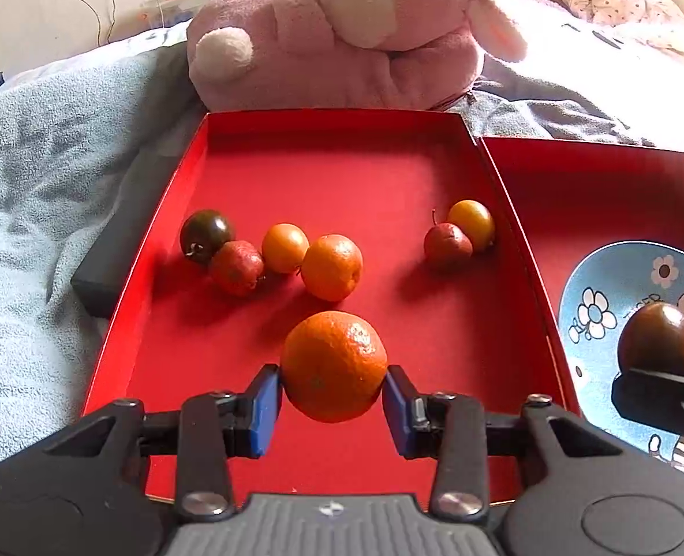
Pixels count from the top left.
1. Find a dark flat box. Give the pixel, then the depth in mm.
(115, 259), 296 mm
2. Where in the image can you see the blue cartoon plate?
(617, 282)
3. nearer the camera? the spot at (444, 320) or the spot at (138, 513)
spot at (138, 513)
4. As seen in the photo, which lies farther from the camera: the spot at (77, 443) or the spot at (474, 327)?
spot at (474, 327)
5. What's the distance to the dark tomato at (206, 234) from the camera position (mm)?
267
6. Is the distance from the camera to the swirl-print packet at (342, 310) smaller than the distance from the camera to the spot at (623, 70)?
not found
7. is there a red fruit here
yes
